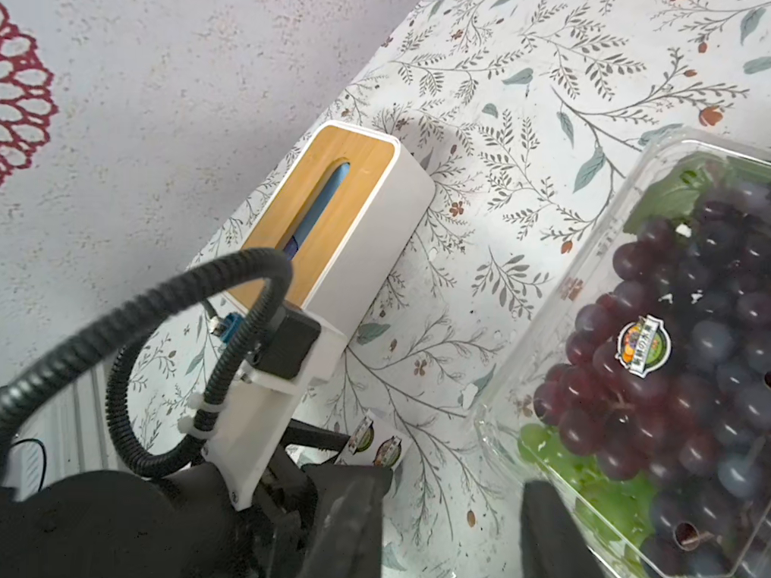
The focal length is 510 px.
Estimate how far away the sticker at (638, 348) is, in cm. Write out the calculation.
Actual size: about 2.3 cm
Edges: (619, 359), (668, 333)
Size in the image = sqrt((668 - 619)^2 + (359 - 333)^2) = 55 px
Depth = focal length * actual size / size in the image = 510 * 2.3 / 55 = 21.3 cm
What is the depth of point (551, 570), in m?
0.072
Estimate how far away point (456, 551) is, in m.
0.307
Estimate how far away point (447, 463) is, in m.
0.335
